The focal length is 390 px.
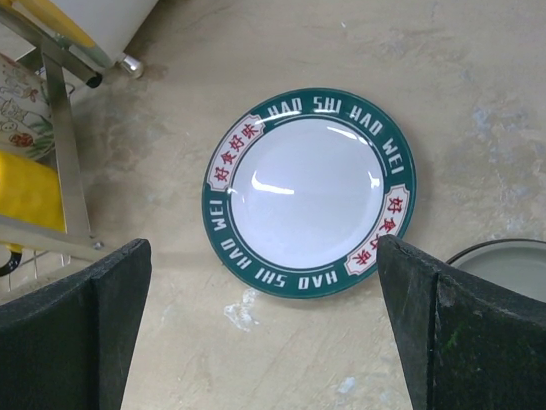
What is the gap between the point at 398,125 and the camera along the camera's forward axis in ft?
1.209

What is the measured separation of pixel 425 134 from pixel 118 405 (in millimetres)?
330

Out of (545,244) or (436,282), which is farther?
(545,244)

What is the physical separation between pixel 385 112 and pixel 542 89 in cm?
13.0

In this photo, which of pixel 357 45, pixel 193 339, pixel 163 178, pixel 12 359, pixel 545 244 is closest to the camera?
pixel 12 359

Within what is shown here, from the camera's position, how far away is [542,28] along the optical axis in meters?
0.348

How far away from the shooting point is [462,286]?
0.093 m

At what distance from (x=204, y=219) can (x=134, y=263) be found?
25.5 centimetres

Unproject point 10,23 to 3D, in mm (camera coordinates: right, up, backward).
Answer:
(-274, 189, -397)

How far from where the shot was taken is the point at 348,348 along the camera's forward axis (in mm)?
333

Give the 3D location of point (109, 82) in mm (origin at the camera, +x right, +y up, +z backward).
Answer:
(-216, 162, -510)

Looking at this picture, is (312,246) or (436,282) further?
(312,246)

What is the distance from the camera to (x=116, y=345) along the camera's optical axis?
113mm

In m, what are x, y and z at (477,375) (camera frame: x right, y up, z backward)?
(0.042, -0.035, -0.081)

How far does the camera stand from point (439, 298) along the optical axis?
97 mm

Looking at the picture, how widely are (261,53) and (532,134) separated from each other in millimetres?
280

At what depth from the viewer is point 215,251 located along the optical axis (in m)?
0.370

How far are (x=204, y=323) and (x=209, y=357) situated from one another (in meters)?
0.031

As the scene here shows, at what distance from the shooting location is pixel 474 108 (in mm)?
350

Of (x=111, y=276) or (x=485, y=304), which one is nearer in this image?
(x=485, y=304)

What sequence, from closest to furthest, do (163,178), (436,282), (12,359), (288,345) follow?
(12,359)
(436,282)
(288,345)
(163,178)

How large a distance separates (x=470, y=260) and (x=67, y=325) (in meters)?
0.292

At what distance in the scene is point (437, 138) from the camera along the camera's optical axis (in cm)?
35.3
